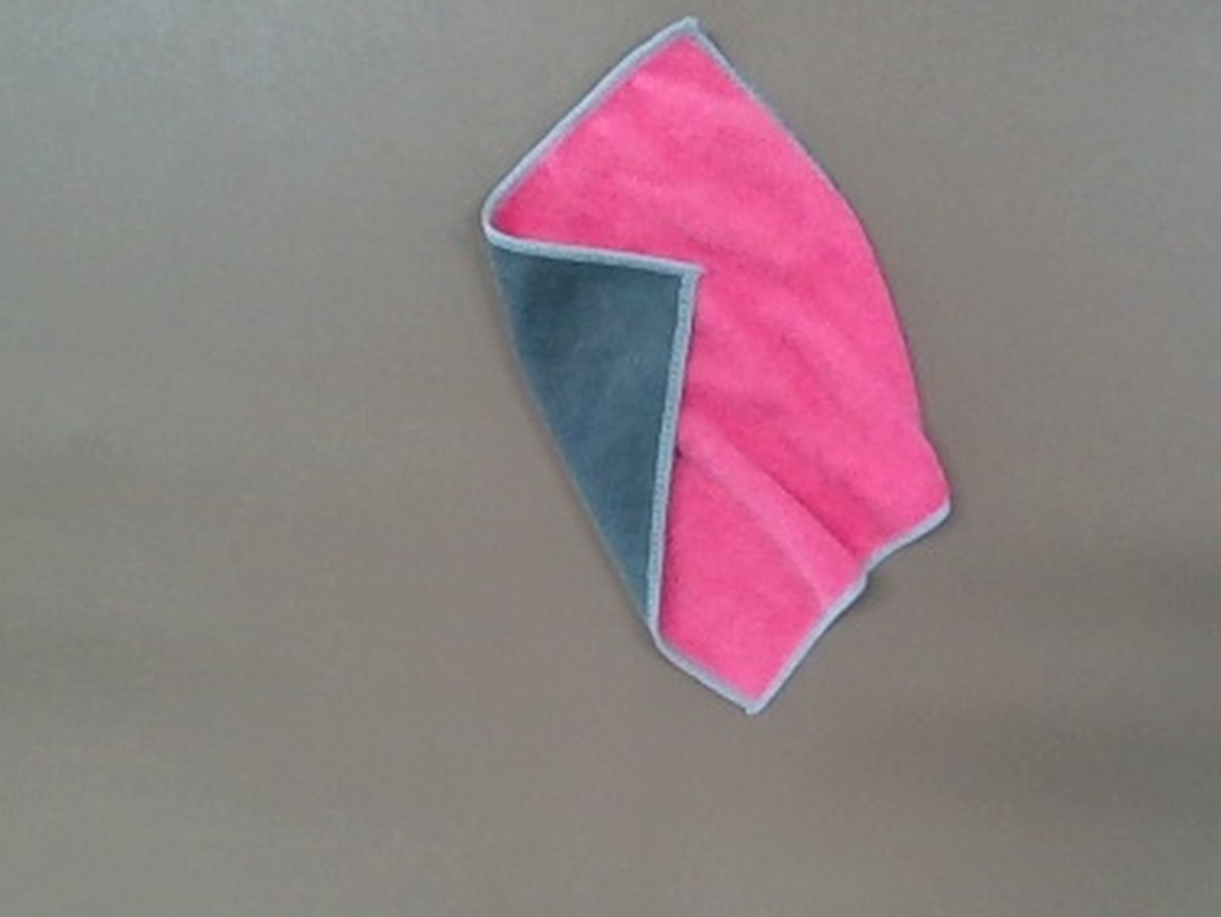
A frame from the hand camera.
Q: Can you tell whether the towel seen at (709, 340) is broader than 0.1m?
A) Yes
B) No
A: A
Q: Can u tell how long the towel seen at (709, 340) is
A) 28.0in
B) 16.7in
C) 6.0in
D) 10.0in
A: D
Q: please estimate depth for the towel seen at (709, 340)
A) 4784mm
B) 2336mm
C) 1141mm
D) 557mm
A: D
